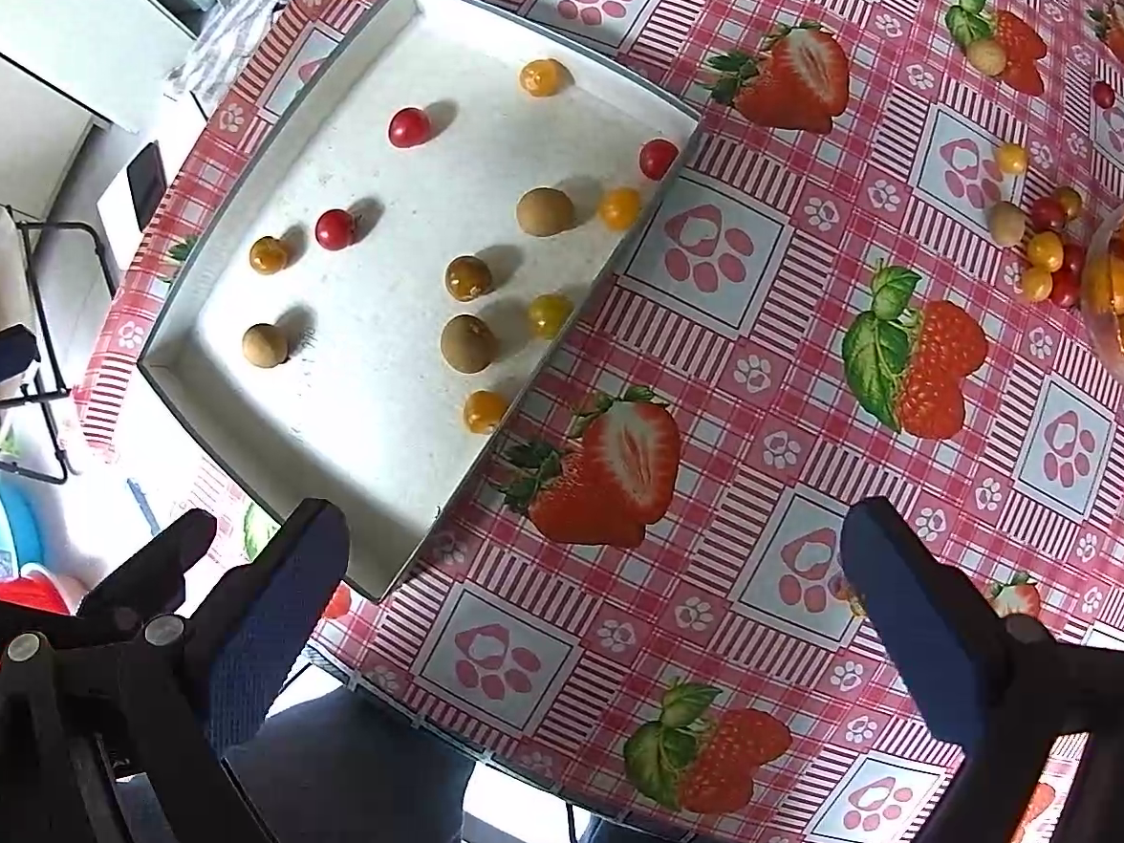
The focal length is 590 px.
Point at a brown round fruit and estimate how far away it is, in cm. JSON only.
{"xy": [465, 345], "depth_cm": 27.4}
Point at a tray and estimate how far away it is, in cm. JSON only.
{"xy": [359, 423], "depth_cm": 29.5}
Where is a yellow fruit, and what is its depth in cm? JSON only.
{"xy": [1045, 250], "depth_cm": 26.3}
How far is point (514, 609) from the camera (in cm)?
28.0
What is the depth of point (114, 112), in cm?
92.7
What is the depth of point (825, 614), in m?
0.27
